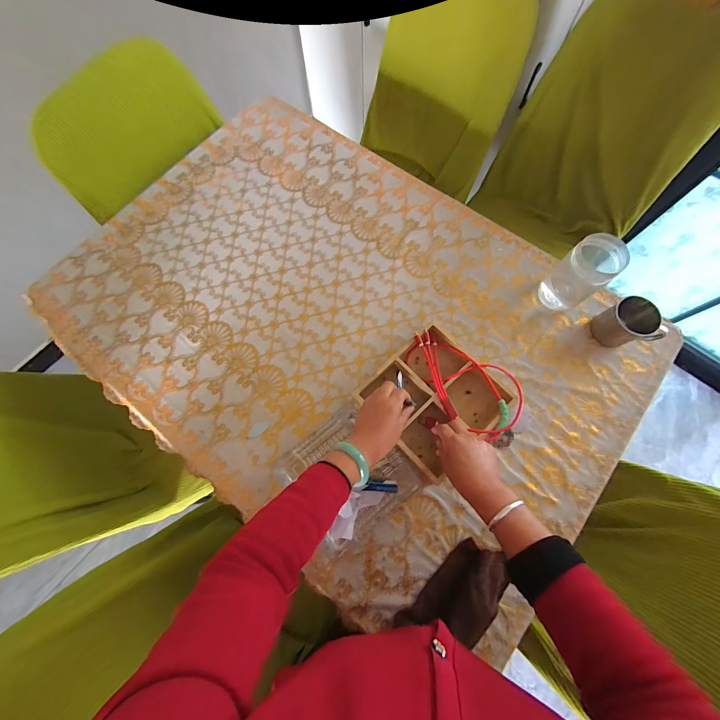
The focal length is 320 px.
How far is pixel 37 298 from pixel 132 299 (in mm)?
213

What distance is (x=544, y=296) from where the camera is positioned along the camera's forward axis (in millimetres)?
625

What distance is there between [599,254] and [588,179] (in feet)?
1.712

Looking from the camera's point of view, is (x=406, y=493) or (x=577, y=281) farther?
(x=577, y=281)

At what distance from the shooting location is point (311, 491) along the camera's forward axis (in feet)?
1.242

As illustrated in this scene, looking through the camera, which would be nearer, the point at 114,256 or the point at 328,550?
the point at 328,550

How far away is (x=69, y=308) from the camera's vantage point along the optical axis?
65.3cm

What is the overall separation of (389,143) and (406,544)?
1.205m

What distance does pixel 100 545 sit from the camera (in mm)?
1262

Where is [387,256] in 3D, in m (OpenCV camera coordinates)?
(0.058, -0.219, 0.666)

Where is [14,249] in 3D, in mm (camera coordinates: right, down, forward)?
(-1567, -500, 1435)

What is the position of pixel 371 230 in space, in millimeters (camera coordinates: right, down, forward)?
(24, -283, 689)

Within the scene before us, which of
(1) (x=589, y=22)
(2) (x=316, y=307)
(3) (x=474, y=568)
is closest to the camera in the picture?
(3) (x=474, y=568)

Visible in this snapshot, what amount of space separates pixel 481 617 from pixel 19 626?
0.627m

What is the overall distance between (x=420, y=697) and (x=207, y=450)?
463 millimetres

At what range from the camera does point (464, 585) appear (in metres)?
0.468

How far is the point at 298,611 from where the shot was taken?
0.721m

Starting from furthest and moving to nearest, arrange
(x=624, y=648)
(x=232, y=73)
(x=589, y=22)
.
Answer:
(x=232, y=73) → (x=589, y=22) → (x=624, y=648)

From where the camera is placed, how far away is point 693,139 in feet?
2.371

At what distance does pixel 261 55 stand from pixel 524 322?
1.566 m

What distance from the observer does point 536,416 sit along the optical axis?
56.5cm

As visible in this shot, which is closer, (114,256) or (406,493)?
(406,493)

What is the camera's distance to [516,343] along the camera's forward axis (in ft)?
1.983
